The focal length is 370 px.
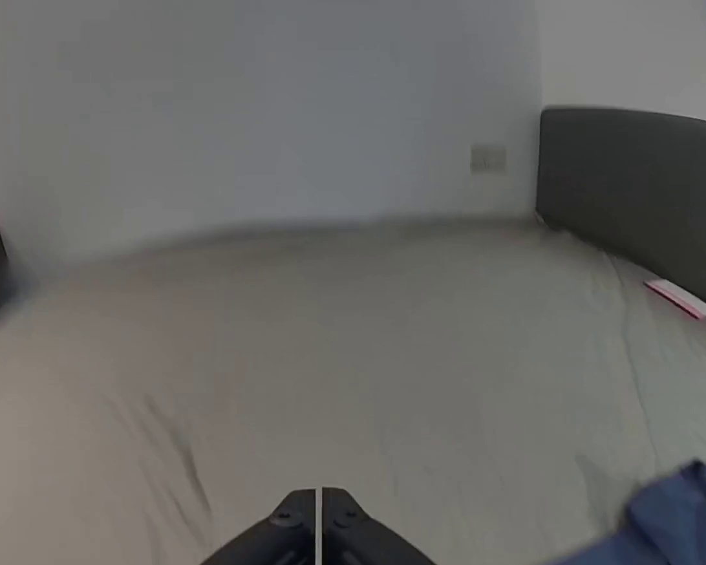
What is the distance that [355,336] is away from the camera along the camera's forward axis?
0.638 meters

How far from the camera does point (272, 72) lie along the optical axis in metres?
1.133

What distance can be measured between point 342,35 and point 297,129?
1.284ft

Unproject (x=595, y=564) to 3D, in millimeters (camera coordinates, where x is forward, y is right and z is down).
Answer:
(231, 246, 256)

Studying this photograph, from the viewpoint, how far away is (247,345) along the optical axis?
0.615 meters

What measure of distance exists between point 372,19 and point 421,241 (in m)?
0.843

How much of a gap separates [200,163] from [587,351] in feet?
4.096

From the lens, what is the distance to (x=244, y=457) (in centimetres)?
37.8

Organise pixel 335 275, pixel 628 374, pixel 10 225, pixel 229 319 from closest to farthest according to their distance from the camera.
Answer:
pixel 628 374 → pixel 229 319 → pixel 335 275 → pixel 10 225

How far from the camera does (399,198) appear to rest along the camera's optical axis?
4.615ft

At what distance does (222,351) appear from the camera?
1.961ft

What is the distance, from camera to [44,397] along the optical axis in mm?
456

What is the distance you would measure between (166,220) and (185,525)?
116.3 centimetres

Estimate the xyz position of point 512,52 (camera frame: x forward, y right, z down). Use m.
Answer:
(1.285, 0.681, -0.985)

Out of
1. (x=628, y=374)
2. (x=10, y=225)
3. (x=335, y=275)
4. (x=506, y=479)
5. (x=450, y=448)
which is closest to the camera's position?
(x=506, y=479)

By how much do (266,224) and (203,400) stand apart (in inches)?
36.75

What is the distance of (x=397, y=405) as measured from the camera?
1.537ft

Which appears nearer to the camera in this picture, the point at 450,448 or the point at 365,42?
the point at 450,448

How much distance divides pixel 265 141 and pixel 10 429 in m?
1.130

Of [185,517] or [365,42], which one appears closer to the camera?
[185,517]

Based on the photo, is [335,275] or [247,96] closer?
[335,275]

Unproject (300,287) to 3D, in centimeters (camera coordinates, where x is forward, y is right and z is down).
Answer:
(85.5, -12.3, 1.1)

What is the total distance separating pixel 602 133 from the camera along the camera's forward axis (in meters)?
1.058
